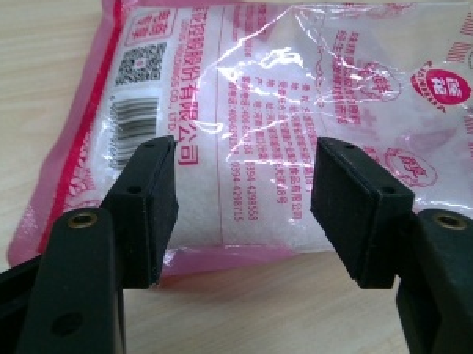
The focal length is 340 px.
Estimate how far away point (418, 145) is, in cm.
13.6
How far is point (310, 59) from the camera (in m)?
0.144
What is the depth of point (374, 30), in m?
0.147
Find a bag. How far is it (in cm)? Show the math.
Position in the image: (299, 77)
Edges: (281, 258), (297, 4)
Size in the image = sqrt((297 - 281)^2 + (258 - 4)^2) = 255 px
Actual size: about 10.4 cm
Depth = focal length * actual size / size in the image = 340 * 10.4 / 255 = 13.9 cm
